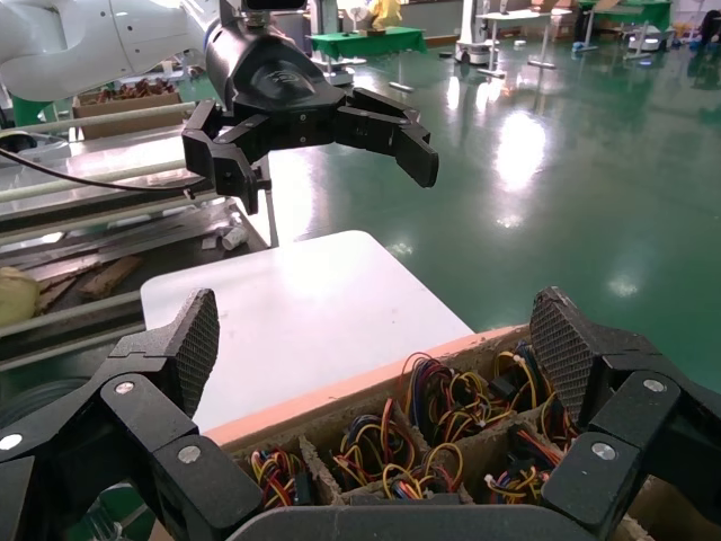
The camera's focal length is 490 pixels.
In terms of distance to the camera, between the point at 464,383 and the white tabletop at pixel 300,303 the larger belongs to the white tabletop at pixel 300,303.
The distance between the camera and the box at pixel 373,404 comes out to 0.455 m.
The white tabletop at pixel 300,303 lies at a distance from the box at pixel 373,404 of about 0.529 m.
